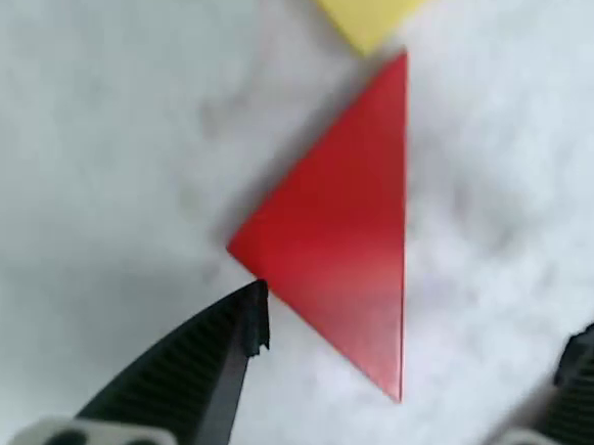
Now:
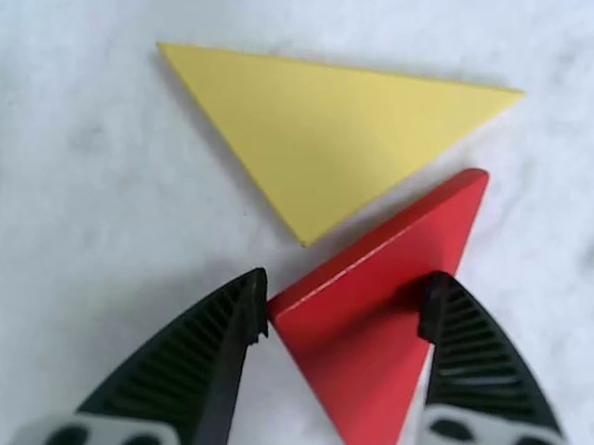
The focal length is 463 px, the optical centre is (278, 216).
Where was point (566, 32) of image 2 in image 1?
out of view
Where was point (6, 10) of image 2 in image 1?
out of view
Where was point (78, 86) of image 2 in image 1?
out of view
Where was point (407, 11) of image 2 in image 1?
out of view
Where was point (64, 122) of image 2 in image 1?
out of view
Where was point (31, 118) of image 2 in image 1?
out of view
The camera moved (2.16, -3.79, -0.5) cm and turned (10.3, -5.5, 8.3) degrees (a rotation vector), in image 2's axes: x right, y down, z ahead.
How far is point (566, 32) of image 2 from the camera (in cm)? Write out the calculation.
In image 1: out of view, so can't triangulate
Depth by eye ≈ 12.7 cm
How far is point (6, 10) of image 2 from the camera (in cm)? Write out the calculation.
In image 1: out of view, so can't triangulate
Depth by eye ≈ 14.8 cm
